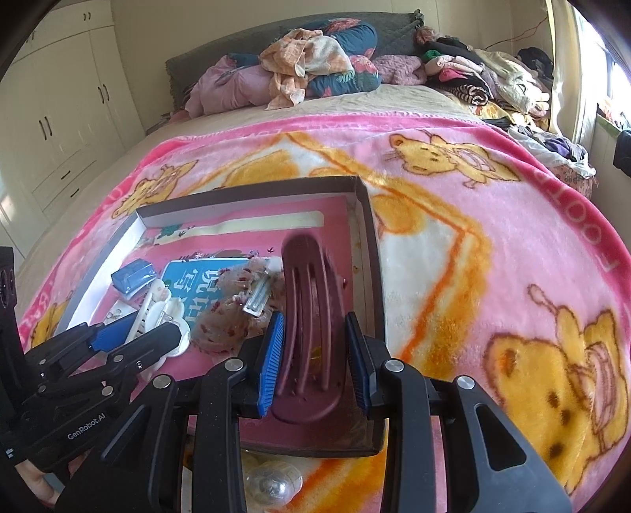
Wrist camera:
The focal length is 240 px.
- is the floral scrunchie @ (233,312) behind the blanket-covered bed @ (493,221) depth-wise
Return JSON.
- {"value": false}
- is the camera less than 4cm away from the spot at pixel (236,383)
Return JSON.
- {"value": false}
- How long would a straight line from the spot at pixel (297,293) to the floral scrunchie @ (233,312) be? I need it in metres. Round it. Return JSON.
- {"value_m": 0.05}
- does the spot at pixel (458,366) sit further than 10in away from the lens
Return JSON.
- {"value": false}
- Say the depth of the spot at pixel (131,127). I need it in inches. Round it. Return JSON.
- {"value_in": 73}
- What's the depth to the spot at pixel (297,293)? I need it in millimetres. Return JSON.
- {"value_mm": 123}
